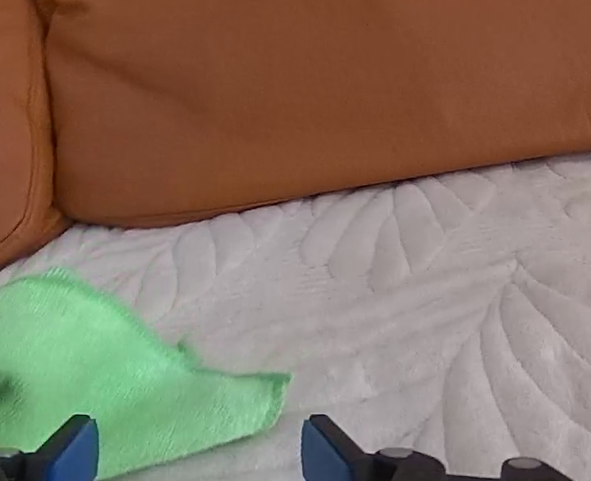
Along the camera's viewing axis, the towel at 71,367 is 191 millimetres out.
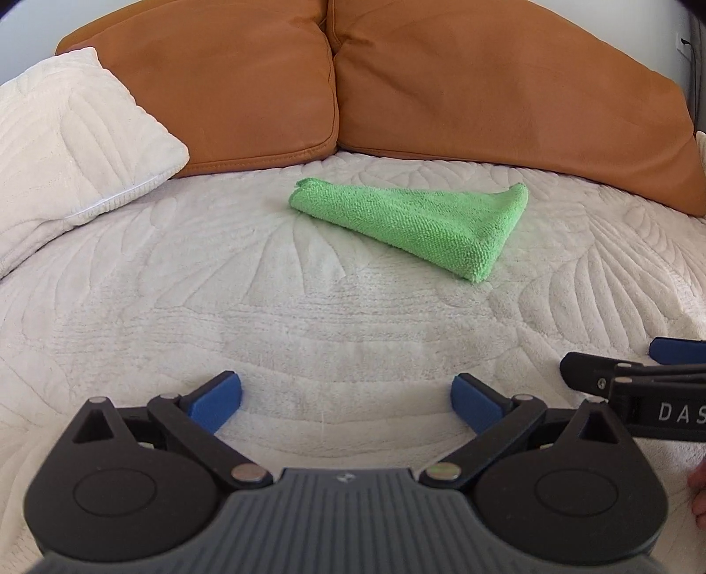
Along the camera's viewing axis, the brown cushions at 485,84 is 373 millimetres out.
